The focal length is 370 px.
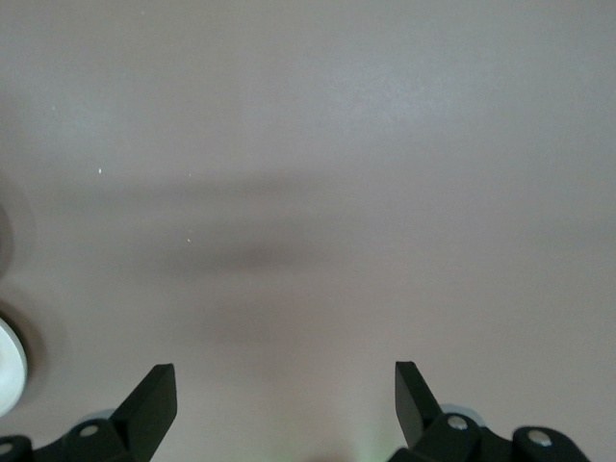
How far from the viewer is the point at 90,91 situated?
504 mm

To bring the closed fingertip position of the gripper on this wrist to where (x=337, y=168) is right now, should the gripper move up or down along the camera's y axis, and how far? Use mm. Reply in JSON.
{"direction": "up", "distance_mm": 148}

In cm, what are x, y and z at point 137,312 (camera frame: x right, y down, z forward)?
(-27.6, 12.7, 59.1)

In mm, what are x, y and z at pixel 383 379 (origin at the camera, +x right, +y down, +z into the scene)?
(120, 241, 608)

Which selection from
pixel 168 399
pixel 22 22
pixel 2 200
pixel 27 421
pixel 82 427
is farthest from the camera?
pixel 27 421

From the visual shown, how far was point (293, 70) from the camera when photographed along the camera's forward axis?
489mm

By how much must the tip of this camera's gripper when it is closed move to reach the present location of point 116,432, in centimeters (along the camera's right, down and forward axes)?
(-4.5, -0.2, -5.7)

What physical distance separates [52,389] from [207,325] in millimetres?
309

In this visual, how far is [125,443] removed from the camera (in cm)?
11.0

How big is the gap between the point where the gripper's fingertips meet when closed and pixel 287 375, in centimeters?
48.2

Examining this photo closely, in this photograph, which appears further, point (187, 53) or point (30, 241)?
point (30, 241)

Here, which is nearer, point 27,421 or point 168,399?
point 168,399

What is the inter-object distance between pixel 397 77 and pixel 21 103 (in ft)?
1.693

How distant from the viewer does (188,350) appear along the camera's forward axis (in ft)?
1.987

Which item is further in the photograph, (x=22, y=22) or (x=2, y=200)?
(x=2, y=200)

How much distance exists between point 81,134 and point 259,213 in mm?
273

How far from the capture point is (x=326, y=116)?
1.649ft

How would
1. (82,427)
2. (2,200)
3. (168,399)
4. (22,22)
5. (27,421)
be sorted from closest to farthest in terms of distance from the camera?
(82,427), (168,399), (22,22), (2,200), (27,421)

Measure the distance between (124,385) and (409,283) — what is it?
0.505 meters

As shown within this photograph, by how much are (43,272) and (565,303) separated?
807 mm

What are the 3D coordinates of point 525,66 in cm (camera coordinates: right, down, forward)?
(27.8, -21.5, 47.7)

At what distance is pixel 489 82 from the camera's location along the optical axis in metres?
0.484

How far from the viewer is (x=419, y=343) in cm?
58.8

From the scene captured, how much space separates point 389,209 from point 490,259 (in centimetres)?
17.0

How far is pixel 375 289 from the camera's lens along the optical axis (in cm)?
56.6

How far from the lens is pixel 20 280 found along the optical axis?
582 mm

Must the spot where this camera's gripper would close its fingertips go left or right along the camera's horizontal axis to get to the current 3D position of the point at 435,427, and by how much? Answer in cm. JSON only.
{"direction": "right", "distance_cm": 4.6}
